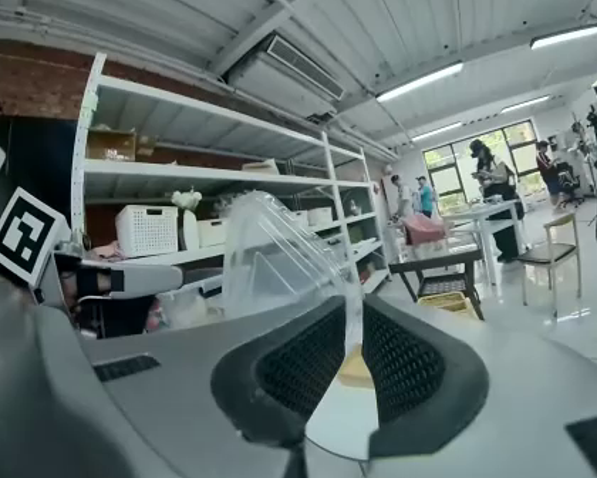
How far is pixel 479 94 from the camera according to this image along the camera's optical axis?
252.8 centimetres

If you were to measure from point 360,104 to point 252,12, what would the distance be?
1.994m

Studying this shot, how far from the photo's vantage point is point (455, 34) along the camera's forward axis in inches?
51.93

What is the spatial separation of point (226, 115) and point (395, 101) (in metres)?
3.070

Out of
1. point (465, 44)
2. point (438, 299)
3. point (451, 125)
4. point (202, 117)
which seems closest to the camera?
point (438, 299)

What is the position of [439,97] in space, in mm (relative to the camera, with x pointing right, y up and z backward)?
(2459, 2500, -2739)

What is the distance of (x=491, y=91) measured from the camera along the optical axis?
7.834 feet

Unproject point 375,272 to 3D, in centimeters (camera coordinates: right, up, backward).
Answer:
(101.2, -47.6, -279.3)

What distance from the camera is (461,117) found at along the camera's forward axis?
3.111 metres

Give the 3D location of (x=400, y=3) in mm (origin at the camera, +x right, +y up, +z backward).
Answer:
(797, 2127, -1078)

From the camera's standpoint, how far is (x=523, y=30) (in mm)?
879

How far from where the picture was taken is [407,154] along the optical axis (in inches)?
168.72

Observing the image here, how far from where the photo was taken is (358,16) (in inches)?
50.89

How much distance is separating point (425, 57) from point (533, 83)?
9.383 feet

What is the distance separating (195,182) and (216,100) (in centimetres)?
131.2

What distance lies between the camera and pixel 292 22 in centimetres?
137.6

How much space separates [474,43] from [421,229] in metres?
2.680

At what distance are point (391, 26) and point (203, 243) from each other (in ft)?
8.425

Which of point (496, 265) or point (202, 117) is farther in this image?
point (496, 265)

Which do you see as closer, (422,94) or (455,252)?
(455,252)

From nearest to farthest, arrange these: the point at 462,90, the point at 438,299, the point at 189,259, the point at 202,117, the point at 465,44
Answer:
the point at 438,299, the point at 189,259, the point at 202,117, the point at 465,44, the point at 462,90

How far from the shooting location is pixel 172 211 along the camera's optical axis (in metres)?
1.018

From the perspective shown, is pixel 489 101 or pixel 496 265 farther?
pixel 489 101
